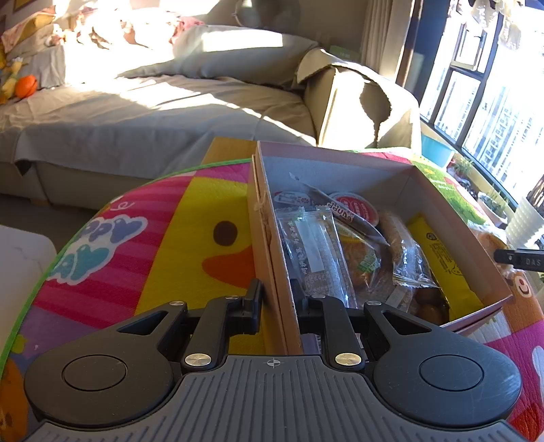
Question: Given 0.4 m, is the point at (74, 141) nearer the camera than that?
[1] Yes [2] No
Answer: 2

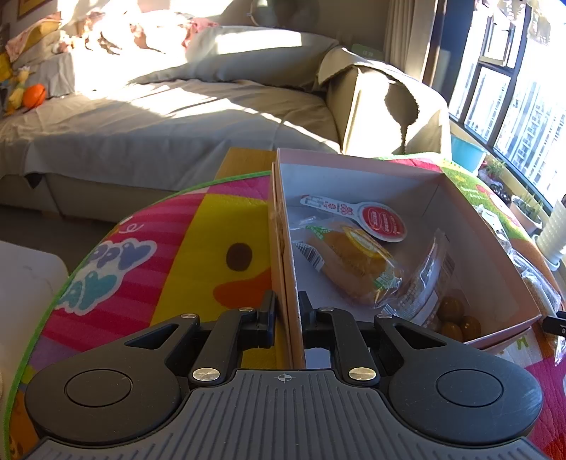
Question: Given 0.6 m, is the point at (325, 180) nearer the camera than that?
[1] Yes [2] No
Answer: 1

